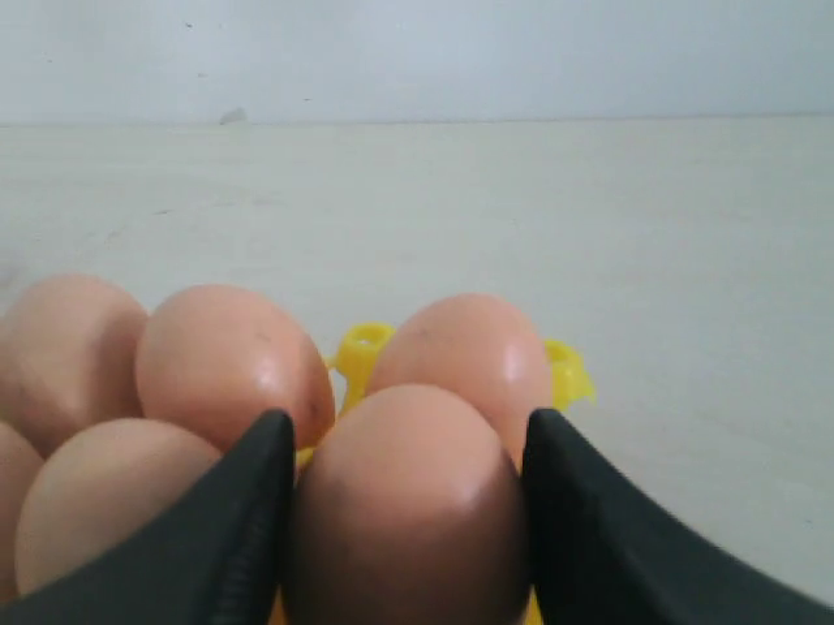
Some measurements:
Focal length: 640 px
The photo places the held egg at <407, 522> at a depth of 92mm.
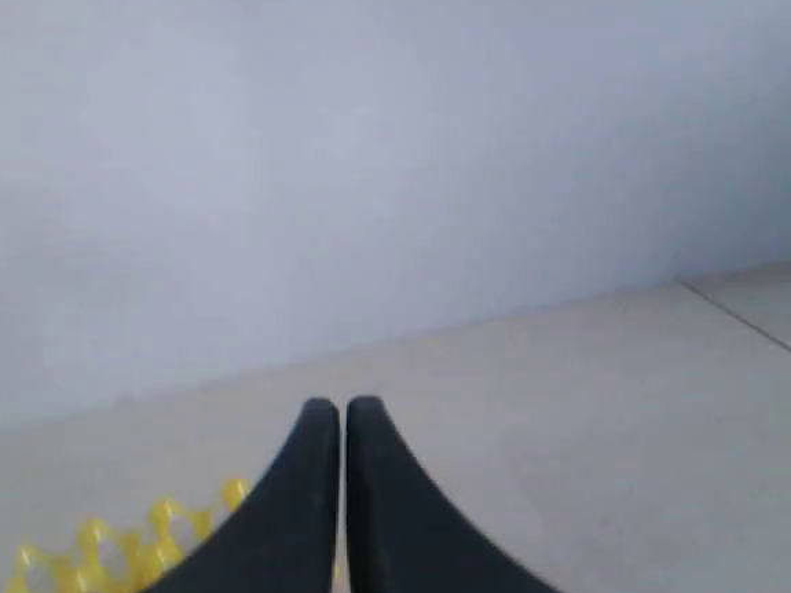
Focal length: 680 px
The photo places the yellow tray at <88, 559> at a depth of 450mm.
